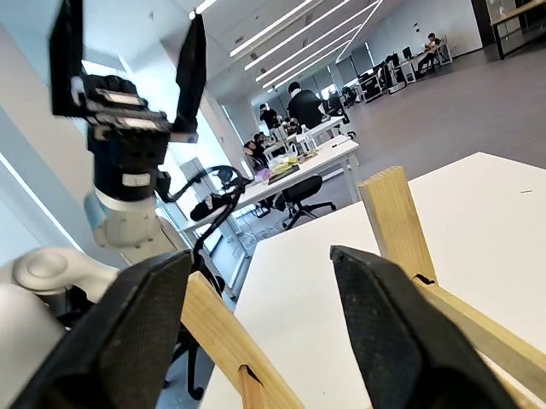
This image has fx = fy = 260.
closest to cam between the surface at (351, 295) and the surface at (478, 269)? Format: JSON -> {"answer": "surface at (351, 295)"}
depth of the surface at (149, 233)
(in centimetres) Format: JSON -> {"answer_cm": 31.2}
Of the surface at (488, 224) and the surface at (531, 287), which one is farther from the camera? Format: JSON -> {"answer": "surface at (488, 224)"}
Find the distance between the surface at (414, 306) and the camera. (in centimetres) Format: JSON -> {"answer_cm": 6.0}
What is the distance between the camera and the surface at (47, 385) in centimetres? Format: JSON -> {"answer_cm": 4.7}
